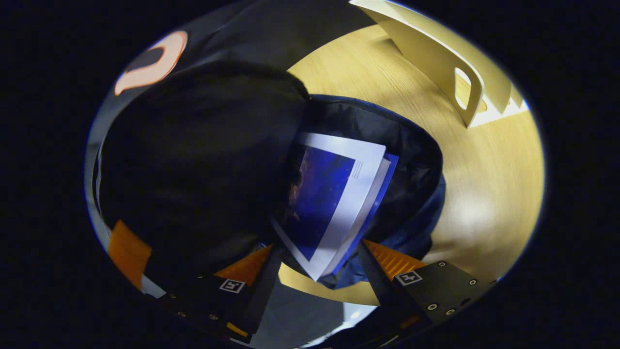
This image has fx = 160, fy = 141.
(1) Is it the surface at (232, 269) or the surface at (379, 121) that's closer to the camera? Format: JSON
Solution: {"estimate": "surface at (232, 269)"}
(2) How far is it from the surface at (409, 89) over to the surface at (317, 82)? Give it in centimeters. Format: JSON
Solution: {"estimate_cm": 21.4}
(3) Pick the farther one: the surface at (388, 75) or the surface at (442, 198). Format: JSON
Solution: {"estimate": "surface at (388, 75)"}
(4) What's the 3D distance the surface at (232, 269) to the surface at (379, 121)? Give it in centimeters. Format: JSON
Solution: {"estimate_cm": 22.6}
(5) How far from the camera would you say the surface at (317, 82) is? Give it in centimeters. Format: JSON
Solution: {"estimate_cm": 30.2}
